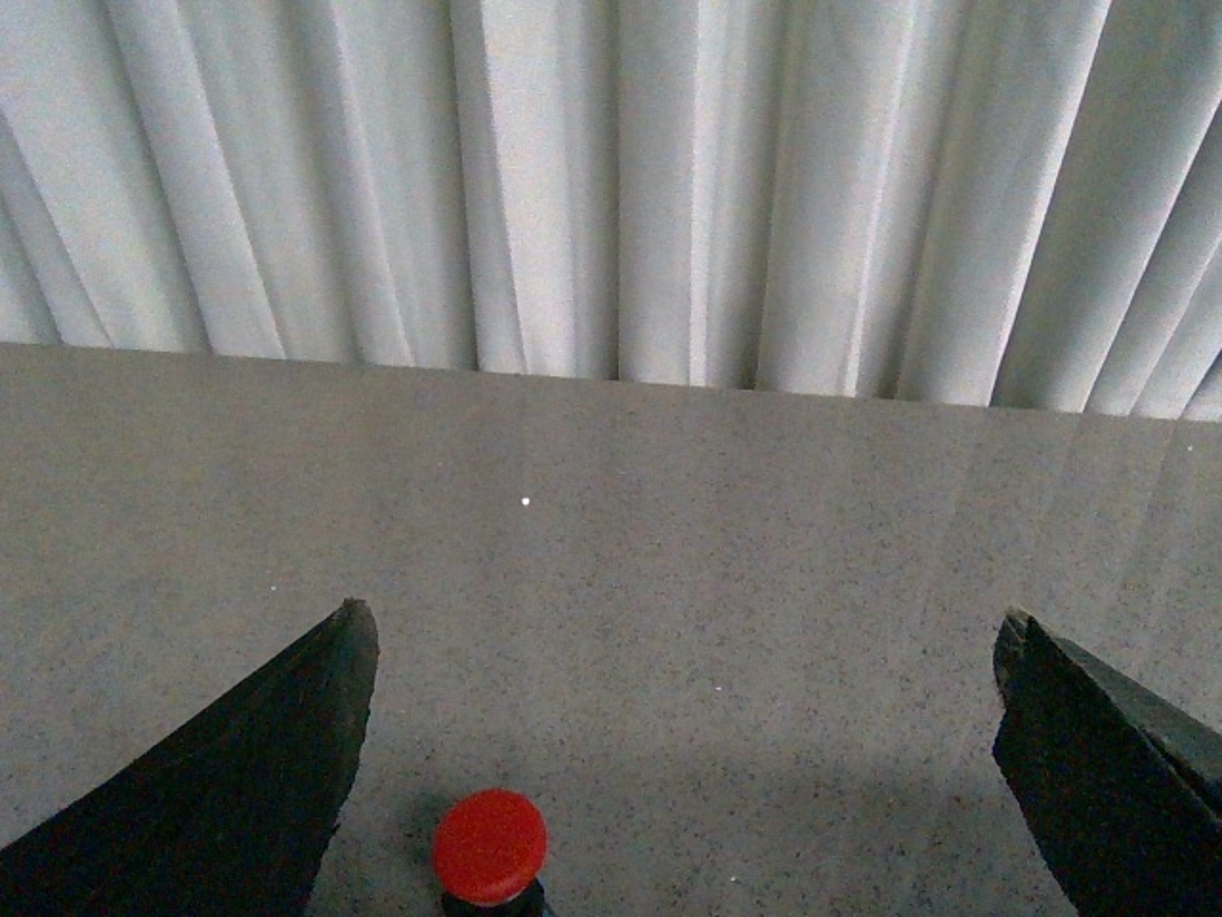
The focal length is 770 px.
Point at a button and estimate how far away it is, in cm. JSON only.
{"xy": [487, 845], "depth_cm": 24.7}
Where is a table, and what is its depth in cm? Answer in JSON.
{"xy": [766, 533], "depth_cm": 51.9}
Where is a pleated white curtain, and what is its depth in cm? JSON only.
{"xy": [611, 190], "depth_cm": 63.1}
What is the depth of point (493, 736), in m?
0.37
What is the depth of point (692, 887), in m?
0.31
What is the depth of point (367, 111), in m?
0.60
